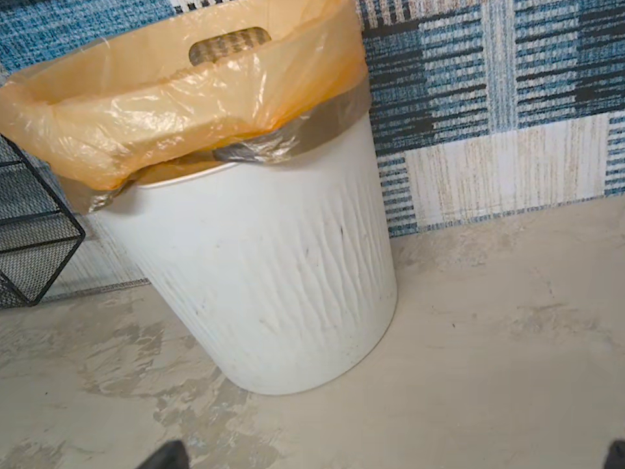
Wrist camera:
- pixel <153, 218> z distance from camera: 32.5 centimetres
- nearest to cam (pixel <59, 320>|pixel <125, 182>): pixel <125, 182>
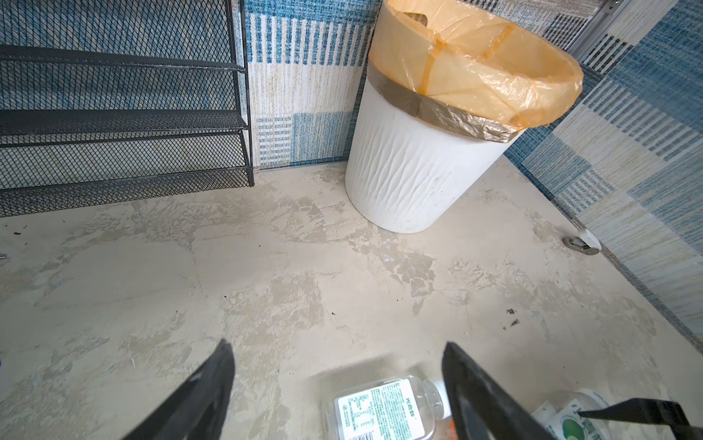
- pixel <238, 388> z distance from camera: 29.9 centimetres
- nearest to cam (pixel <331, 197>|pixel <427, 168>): pixel <427, 168>
